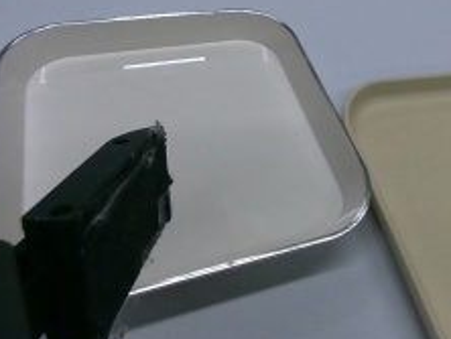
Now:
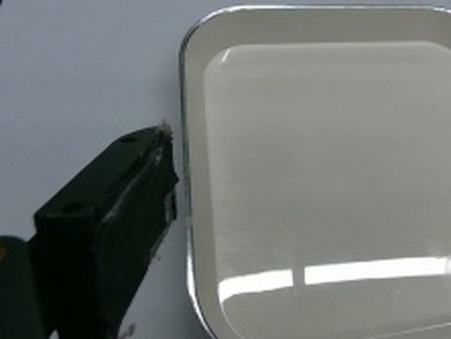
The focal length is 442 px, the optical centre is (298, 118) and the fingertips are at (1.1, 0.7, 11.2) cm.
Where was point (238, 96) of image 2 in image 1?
[57, 102]
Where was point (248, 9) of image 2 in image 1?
[64, 25]
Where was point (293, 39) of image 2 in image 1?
[113, 49]
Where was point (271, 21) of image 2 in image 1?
[89, 34]
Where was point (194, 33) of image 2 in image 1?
[7, 52]
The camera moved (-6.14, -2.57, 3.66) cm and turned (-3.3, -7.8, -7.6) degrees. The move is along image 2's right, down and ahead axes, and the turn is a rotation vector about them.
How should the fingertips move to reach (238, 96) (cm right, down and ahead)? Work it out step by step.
Same point in image 1: (57, 102)
Lens distortion: small
Corrected for the turn = (57, 102) rotated by (3.3, 7.8, 7.6) degrees = (134, 52)
Shift in x = 134 - 238 = -104 px
Pixels from centre = 134 - 298 = -164 px
Depth = (focal length * move right - pixels from centre * move ahead) / shift = (442 * (-6.14) - (-164) * 3.66) / (-104) = (-2713.88 - (-600.24)) / (-104) = -2113.64 / (-104) = 20.3 cm
Right of the camera = (x - centre x) * depth / focal length = (238 - 298) * 20.3 / 442 = -2.8 cm
Down from the camera = (y - centre y) * depth / focal length = (96 - 118) * 20.3 / 442 = -1.0 cm
Offset = (right, down, depth) - fingertips = (-2.8, -1.0, 20.3) - (1.1, 0.7, 11.2) = (-3.9, -1.7, 9.1) cm
Would the fingertips close on that exact spot? no
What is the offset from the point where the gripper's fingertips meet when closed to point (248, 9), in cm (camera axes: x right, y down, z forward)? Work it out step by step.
Same point in image 1: (64, 25)
Lens distortion: small
Corrected for the turn = (64, 25) rotated by (3.3, 7.8, 7.6) degrees = (148, -21)
Shift in x = 148 - 248 = -100 px
Pixels from centre = 148 - 298 = -150 px
Depth = (focal length * move right - pixels from centre * move ahead) / shift = (442 * (-6.14) - (-150) * 3.66) / (-100) = (-2713.88 - (-549)) / (-100) = -2164.88 / (-100) = 21.6 cm
Right of the camera = (x - centre x) * depth / focal length = (248 - 298) * 21.6 / 442 = -2.4 cm
Down from the camera = (y - centre y) * depth / focal length = (9 - 118) * 21.6 / 442 = -5.3 cm
Offset = (right, down, depth) - fingertips = (-2.4, -5.3, 21.6) - (1.1, 0.7, 11.2) = (-3.5, -6.0, 10.4) cm
Would the fingertips close on that exact spot? no
